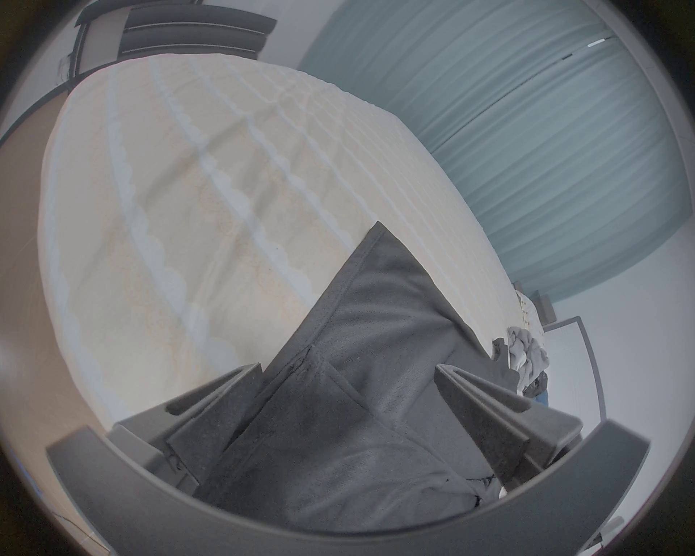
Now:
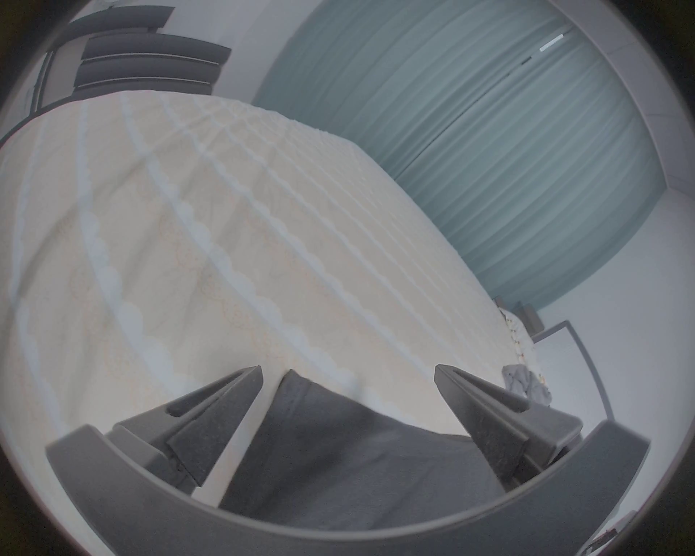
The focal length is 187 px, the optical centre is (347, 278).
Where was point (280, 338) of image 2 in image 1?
[368, 214]
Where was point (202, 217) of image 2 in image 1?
[322, 148]
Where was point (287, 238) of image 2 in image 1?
[365, 172]
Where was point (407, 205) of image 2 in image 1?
[439, 177]
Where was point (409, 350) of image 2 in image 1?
[434, 257]
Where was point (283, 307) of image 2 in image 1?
[368, 202]
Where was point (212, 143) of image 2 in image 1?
[308, 106]
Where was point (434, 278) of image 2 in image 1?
[455, 232]
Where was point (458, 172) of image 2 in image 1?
[491, 155]
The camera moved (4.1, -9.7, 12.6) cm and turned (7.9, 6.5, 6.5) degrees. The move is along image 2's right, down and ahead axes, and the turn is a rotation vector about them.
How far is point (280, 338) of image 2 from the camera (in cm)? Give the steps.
Same point in image 1: (368, 214)
Lens distortion: small
Corrected for the turn = (368, 214) rotated by (-7.9, -6.5, -6.5) degrees = (341, 241)
Disparity in y = 241 − 338 = -97 px
Pixels from centre = 241 − 278 = -37 px
Depth = (focal length × move down − pixels from centre × move ahead) / disparity = (187 × (-9.7) − (-37) × 12.6) / (-97) = (-1813.9 − (-466.2)) / (-97) = -1347.7 / (-97) = 13.9 cm
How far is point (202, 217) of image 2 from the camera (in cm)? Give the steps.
Same point in image 1: (322, 148)
Lens distortion: too large to triangulate
Estimated depth ≈ 13.4 cm
